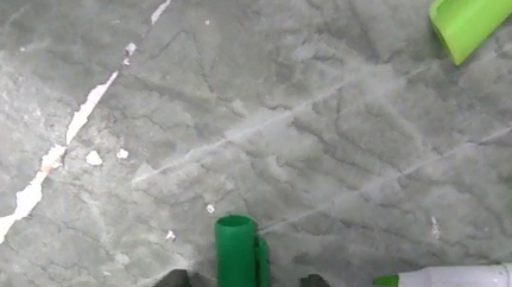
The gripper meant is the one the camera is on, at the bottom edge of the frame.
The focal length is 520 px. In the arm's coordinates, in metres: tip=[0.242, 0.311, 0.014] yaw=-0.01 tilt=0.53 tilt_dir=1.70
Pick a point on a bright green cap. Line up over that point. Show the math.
Bright green cap: pixel (240, 247)
Spot straight below the gripper: (246, 285)
Offset right in the picture ≈ -0.001 m
Offset up in the picture ≈ 0.013 m
Picture right, in the arm's axes = (cos(yaw), sin(yaw)) = (cos(-0.01), sin(-0.01)) = (1.000, -0.010)
Picture up, in the arm's axes = (-sin(yaw), cos(yaw)) = (0.010, 1.000)
Move = offset right · picture right + offset up · picture up = -0.001 · (1.000, -0.010) + 0.013 · (0.010, 1.000) = (-0.001, 0.013) m
New position = tip + move = (0.242, 0.311) + (-0.001, 0.013) = (0.241, 0.324) m
Length of the move = √((-0.001)² + 0.013²) = 0.013 m
Lined up before moving (within 0.02 m)? 0.013 < 0.02, so yes
